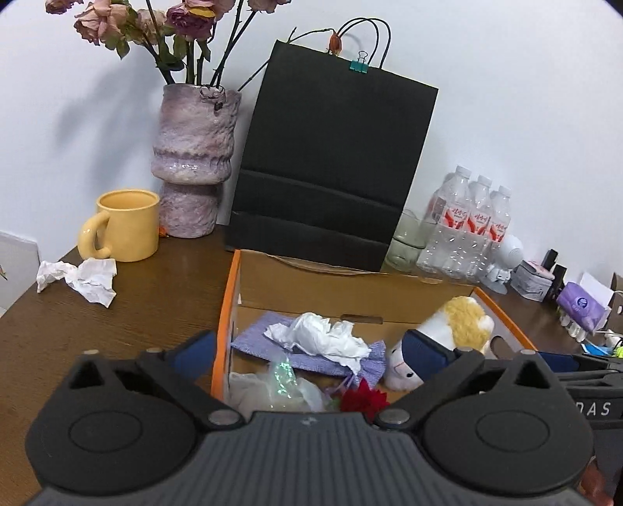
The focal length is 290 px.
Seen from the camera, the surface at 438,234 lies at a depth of 53.8 cm.
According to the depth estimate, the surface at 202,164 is 38.8 cm from the camera.
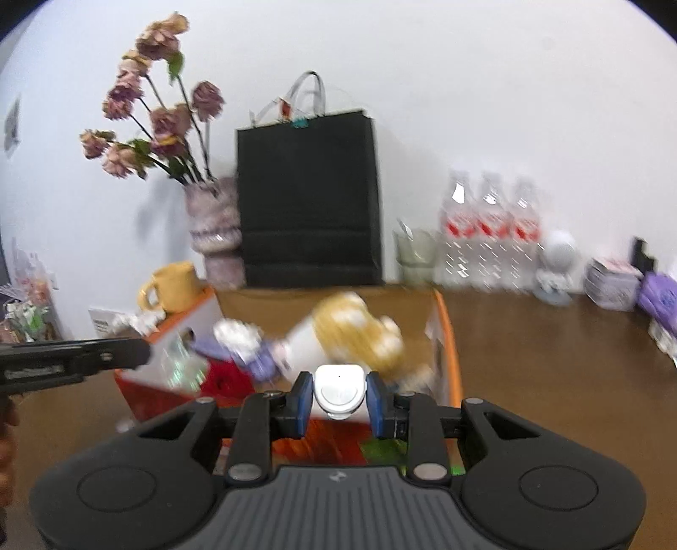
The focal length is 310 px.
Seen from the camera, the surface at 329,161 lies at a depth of 48.0 cm.
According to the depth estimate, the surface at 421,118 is 50.1 cm from the camera.
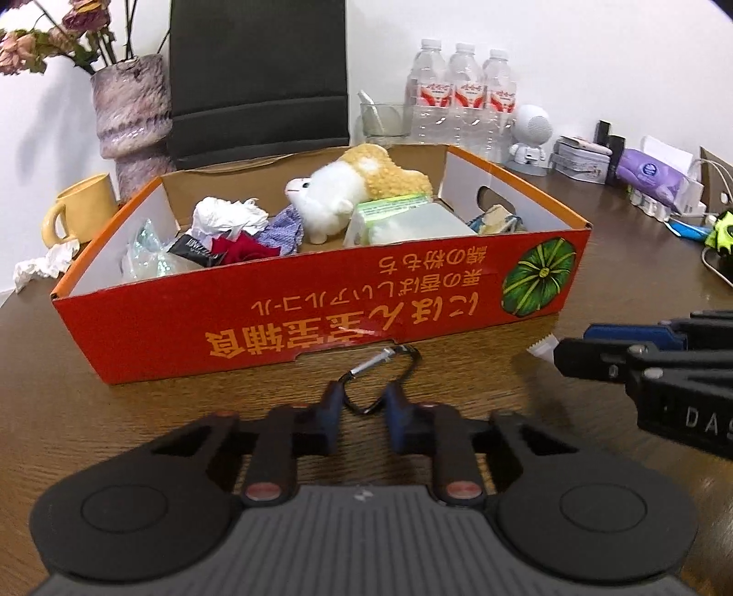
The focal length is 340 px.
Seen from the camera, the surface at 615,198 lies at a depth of 49.9 cm.
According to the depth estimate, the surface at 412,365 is 19.2 cm from the camera.
